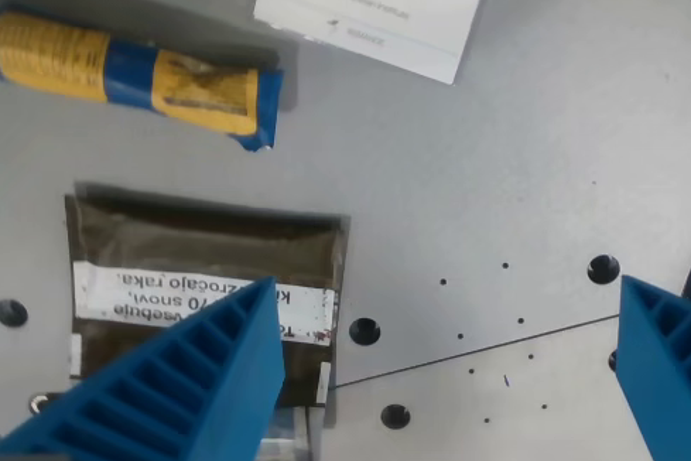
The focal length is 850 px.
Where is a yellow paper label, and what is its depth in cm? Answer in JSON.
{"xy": [45, 55], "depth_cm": 39.2}
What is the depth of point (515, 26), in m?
0.42
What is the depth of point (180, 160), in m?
0.45
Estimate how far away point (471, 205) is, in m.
0.46
